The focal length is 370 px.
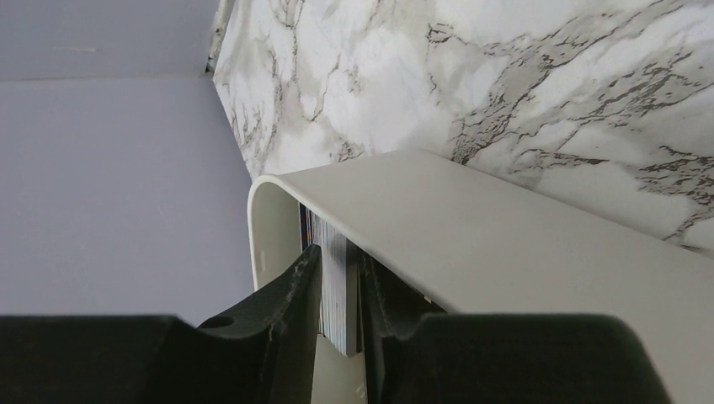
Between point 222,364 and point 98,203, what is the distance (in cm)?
36.4

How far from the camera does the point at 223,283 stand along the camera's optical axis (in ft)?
1.190

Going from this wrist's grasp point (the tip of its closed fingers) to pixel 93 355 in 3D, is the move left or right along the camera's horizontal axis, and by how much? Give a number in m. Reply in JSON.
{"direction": "left", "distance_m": 0.016}

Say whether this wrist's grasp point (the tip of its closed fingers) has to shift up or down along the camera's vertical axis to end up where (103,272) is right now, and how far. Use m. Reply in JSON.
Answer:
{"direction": "down", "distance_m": 0.039}

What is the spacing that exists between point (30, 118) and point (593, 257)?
43.9cm

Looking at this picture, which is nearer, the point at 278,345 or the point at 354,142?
the point at 278,345

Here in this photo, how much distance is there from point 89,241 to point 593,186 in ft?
1.236

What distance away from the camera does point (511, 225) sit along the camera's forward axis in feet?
0.371

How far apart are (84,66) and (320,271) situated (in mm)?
361

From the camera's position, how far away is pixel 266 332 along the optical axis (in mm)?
61

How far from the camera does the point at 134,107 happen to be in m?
0.375

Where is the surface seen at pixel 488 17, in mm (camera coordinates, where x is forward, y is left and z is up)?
(134, -47, 70)

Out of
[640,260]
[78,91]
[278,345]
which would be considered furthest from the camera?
[78,91]

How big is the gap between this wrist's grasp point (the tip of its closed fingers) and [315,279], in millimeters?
29

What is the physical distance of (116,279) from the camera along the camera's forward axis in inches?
12.62

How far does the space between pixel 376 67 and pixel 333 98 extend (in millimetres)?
44

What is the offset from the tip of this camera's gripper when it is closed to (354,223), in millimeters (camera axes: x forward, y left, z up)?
(-38, -5, 14)

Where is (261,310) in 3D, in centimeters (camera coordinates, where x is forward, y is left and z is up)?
(8.0, 2.2, -2.3)

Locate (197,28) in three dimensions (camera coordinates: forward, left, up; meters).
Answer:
(0.359, 0.162, 0.177)

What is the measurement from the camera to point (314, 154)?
0.835 feet

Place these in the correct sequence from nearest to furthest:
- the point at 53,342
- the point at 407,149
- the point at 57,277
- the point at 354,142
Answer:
the point at 53,342
the point at 407,149
the point at 354,142
the point at 57,277

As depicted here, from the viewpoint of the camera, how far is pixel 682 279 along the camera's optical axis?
0.305 feet

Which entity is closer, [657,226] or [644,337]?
[644,337]

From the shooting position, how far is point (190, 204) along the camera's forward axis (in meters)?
0.372

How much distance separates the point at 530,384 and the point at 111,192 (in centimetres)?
39.9

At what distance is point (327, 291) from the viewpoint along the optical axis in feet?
0.508

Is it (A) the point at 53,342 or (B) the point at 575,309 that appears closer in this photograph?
(A) the point at 53,342
